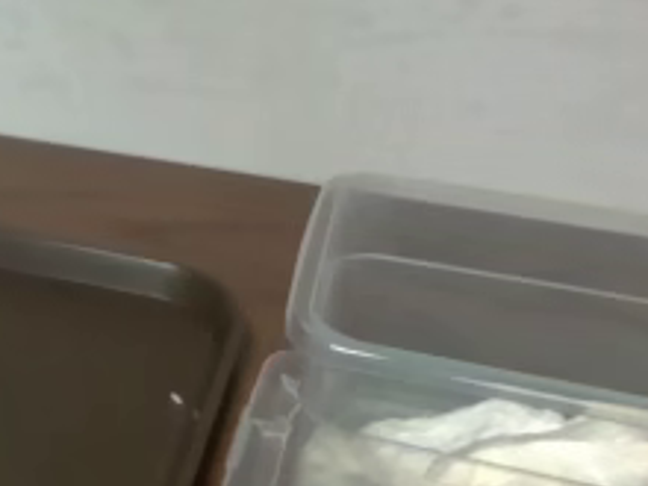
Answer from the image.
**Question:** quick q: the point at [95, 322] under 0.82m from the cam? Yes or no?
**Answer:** Yes

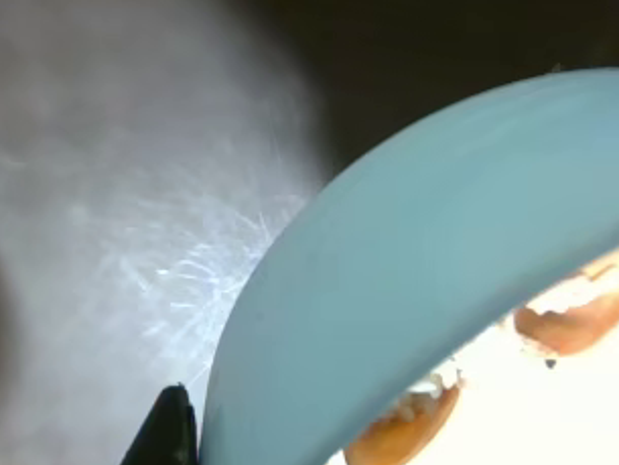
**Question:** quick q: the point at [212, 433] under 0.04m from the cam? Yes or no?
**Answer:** No

